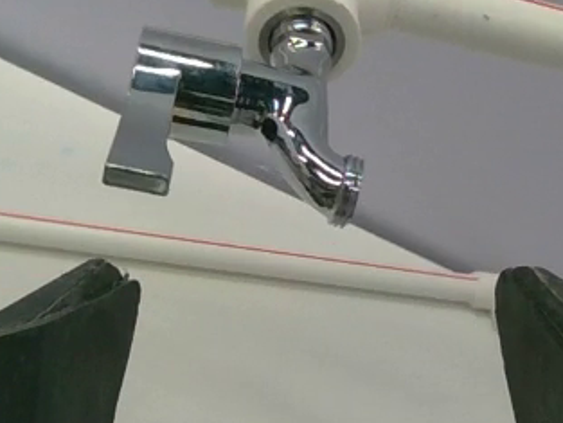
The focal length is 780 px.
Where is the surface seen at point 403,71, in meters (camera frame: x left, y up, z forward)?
(-0.102, 0.116, 0.633)

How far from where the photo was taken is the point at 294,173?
20.5 centimetres

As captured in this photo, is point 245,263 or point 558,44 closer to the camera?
point 558,44

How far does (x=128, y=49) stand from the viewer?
2.409 ft

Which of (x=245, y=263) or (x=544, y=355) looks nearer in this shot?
(x=544, y=355)

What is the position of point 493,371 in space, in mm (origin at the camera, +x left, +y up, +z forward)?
(-184, -138, 665)

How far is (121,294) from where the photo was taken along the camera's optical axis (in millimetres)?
144

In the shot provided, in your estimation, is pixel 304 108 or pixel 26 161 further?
pixel 26 161

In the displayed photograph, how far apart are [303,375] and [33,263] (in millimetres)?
232

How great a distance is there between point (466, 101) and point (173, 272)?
0.922 feet

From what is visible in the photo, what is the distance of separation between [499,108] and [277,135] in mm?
453

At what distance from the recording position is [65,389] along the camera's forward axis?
115 mm

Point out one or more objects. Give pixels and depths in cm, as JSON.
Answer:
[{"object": "chrome faucet", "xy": [238, 107], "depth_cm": 20.7}]

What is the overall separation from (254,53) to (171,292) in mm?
422

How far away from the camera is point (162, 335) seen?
612mm

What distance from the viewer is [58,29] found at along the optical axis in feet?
2.478

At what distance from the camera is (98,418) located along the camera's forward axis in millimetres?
133

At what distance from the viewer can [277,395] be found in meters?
0.599
